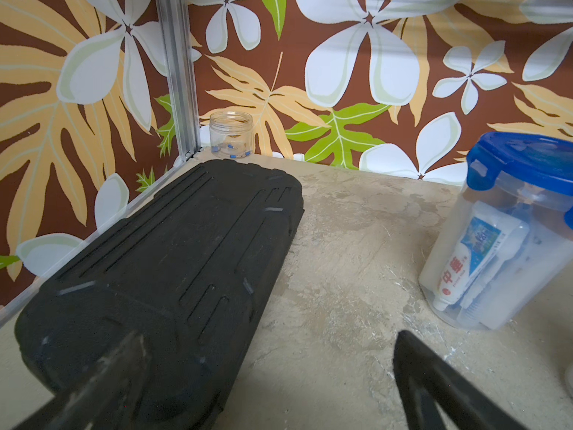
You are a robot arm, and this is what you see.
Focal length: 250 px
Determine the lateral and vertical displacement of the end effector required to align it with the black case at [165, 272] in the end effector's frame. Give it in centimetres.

Left 7.2 cm, down 3.0 cm.

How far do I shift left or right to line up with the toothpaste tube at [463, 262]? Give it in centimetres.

Right 15.6 cm.

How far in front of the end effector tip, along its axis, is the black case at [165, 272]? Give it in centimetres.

7.2 cm.

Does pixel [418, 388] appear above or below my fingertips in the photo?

Below.

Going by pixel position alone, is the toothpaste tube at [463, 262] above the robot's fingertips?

Yes.

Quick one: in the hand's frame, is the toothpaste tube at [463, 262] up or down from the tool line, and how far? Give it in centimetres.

Down 4.3 cm.

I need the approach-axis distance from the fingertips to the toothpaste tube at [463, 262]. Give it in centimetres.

9.8 cm.

